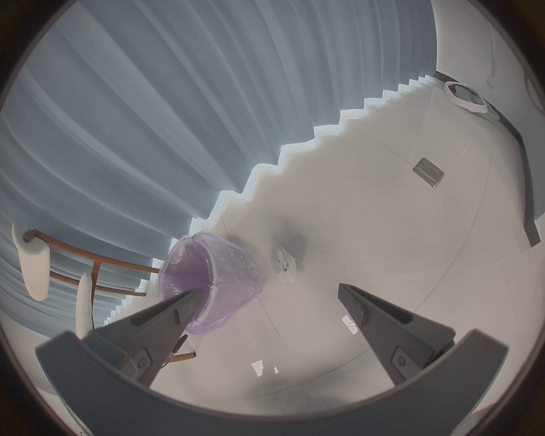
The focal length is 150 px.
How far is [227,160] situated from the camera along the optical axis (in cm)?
53.3

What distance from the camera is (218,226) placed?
65.0 centimetres

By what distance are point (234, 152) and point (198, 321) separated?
0.58 m

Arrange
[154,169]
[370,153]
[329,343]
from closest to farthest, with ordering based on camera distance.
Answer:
[329,343]
[154,169]
[370,153]

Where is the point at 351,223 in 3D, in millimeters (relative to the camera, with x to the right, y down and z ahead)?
(258, 17, 442)

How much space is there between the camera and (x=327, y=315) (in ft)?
1.19

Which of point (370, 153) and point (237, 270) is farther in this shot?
point (370, 153)

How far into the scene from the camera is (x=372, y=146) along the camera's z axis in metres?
0.51

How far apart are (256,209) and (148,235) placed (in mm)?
568

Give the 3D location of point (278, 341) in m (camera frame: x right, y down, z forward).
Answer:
(0.018, 0.388, 0.376)

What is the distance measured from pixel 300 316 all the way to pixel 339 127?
814 mm

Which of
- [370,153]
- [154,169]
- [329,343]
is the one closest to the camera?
[329,343]

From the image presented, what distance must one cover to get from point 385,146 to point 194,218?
0.98 metres

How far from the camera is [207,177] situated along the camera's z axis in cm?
59.8

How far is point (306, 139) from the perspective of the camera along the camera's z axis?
63.2 centimetres

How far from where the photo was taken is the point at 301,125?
0.56 m

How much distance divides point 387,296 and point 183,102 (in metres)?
0.81

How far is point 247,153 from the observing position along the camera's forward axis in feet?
2.00

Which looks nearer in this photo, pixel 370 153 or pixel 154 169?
pixel 154 169

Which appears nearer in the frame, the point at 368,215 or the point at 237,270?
the point at 237,270

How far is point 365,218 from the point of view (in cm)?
42.8

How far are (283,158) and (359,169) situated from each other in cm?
34.0

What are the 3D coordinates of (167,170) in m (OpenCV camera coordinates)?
(-0.374, -0.171, 0.440)
